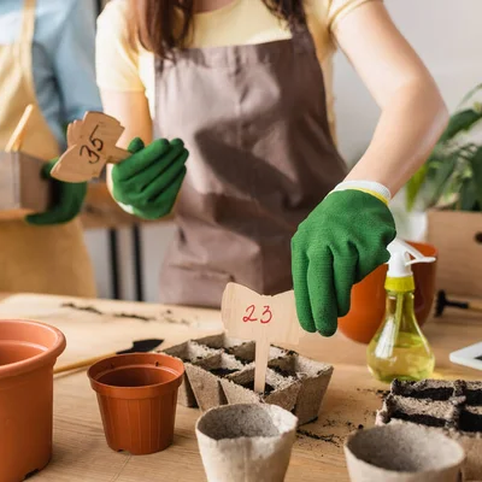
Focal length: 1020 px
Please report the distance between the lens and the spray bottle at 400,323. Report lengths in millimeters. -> 1136 millimeters.
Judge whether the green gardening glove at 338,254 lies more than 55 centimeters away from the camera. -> Yes.
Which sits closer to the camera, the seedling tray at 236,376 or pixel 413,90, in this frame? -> The seedling tray at 236,376.
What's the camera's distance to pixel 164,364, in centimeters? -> 106.0 centimeters.
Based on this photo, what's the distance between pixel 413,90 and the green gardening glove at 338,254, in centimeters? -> 30.7 centimeters.
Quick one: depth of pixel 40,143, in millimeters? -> 1840 millimeters.
